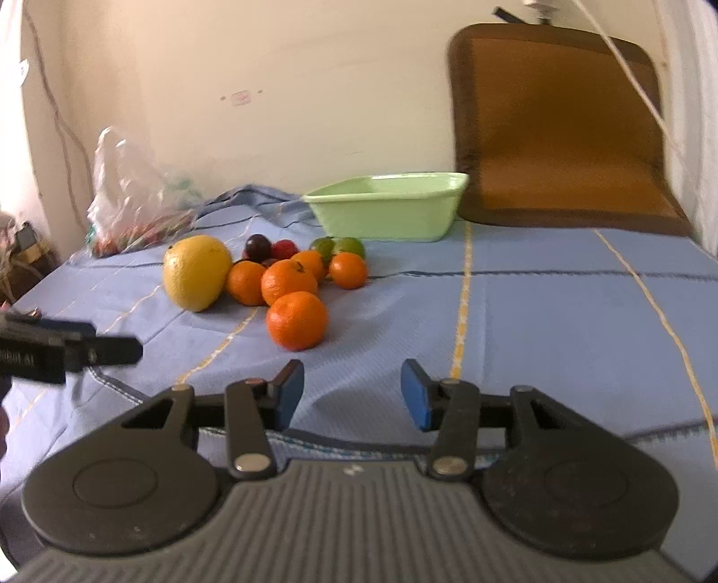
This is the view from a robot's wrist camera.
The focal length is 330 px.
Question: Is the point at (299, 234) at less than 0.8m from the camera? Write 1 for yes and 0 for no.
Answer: 1

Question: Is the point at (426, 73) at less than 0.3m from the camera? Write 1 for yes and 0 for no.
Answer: 0

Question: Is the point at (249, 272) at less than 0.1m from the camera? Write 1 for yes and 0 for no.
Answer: 0

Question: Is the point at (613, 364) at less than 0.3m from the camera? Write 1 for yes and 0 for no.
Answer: 1

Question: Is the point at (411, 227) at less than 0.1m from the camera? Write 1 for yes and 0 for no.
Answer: 0

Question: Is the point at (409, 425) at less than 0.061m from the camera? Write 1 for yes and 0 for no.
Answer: 0

